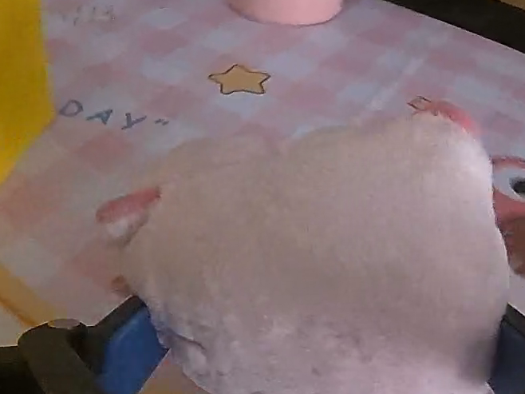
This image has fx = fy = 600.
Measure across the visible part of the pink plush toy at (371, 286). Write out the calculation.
Actual span: about 7.2 cm
Edge pixels: (152, 317), (510, 268)
Span in the image = sqrt((510 - 152)^2 + (317 - 268)^2) = 361 px
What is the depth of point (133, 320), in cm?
11.0
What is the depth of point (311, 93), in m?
0.34
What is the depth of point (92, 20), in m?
0.39
